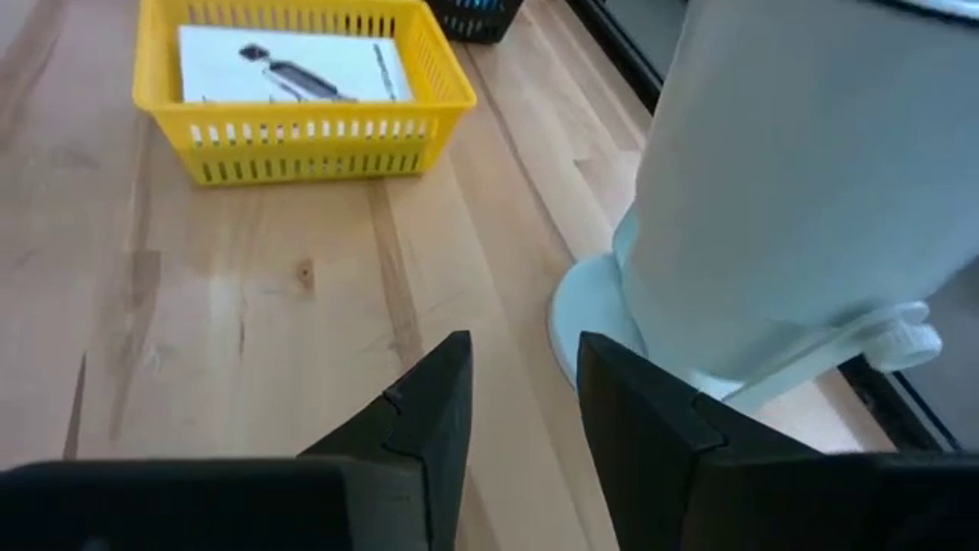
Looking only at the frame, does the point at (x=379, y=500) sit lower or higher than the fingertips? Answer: lower
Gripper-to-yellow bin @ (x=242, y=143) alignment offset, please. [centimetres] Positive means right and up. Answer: -12.5, +3.1
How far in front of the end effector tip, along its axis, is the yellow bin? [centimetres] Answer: 14.2
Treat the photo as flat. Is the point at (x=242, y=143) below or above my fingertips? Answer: above
